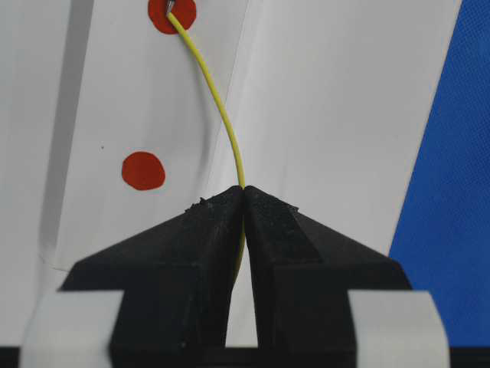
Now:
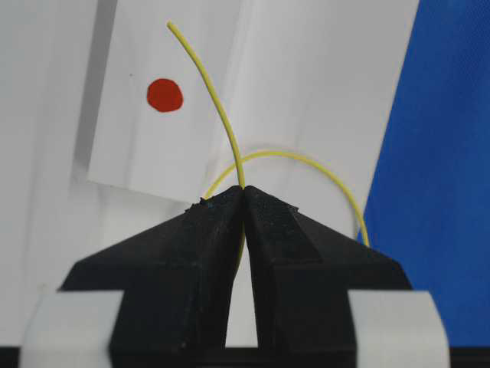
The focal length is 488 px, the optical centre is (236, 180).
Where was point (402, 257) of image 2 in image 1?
hidden
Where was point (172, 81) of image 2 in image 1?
[152, 154]
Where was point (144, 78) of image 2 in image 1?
[118, 151]
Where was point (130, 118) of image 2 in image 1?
[102, 197]
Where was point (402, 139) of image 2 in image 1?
[421, 207]
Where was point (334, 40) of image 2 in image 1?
[344, 97]
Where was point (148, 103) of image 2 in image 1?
[124, 179]
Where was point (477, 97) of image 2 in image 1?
out of view
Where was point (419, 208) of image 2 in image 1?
[439, 283]
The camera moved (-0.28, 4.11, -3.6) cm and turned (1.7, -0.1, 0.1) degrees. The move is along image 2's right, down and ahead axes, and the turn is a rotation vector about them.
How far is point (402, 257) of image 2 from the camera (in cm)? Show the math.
Match in image 1: hidden, so can't triangulate
Estimated depth ≈ 27.2 cm
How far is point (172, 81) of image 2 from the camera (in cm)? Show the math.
Match in image 1: (152, 154)
Lens distortion: small
Corrected for the turn = (152, 154) rotated by (-1.7, 0.1, -0.1) degrees = (153, 169)
Parallax in y = 169 − 81 = 88 px
Pixels from centre = 169 − 180 = -11 px
Depth = (focal length × move down − pixels from centre × move ahead) / parallax = (488 × 4.11 − (-11) × (-3.6)) / 88 = (2005.68 − 39.6) / 88 = 1966.08 / 88 = 22.3 cm
